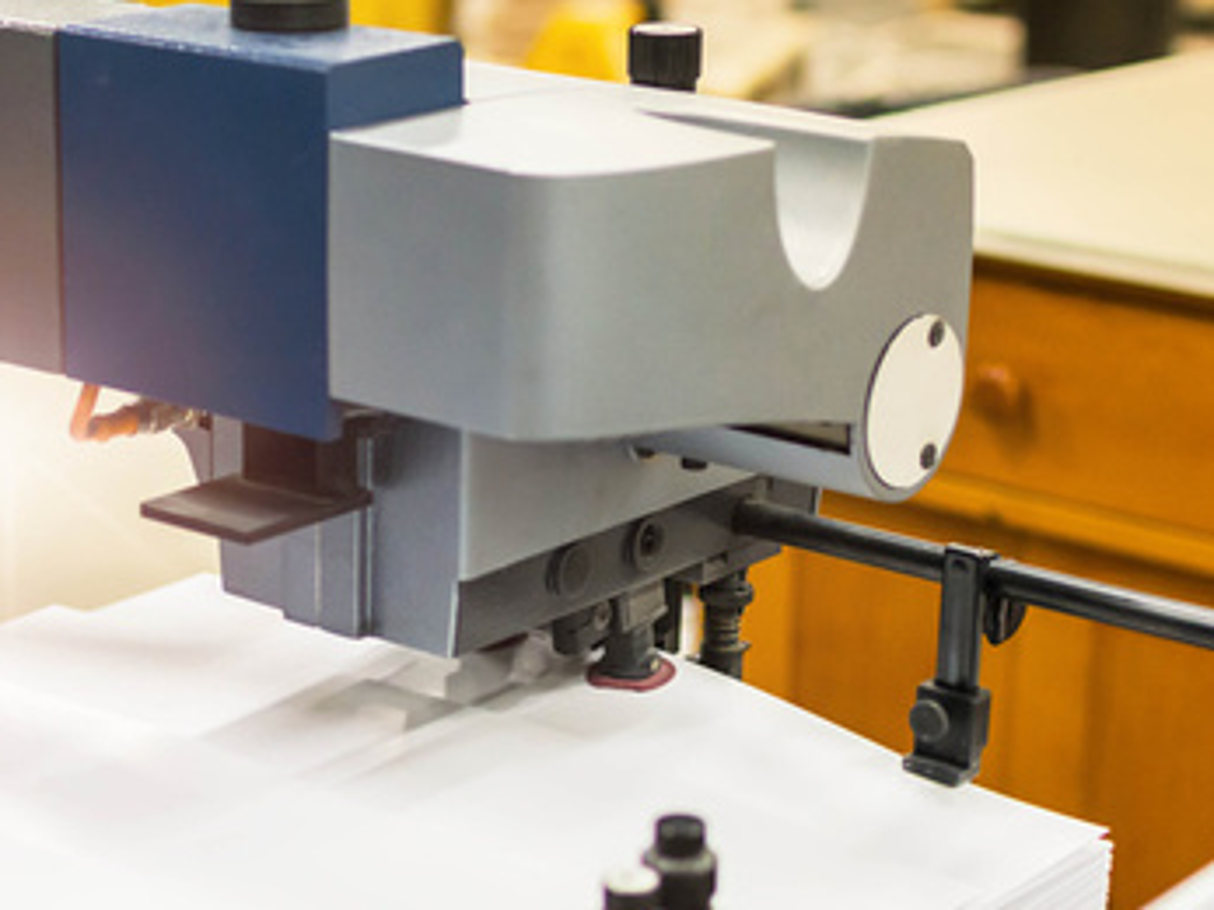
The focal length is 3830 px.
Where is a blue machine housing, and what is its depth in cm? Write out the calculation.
Location: (218, 201)
Endpoints: (162, 397), (264, 36)
Apparent size = √((264 − 162)² + (397 − 36)²) = 375 px
Physical size ≈ 15.2 cm
Depth = focal length × physical size ÷ apparent size = 3830 × 15.2 ÷ 375 = 155.2 cm
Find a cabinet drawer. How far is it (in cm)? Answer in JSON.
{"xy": [1166, 418], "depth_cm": 271.1}
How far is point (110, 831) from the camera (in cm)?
173.1
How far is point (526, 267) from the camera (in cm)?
145.0
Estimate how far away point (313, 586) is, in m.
1.635
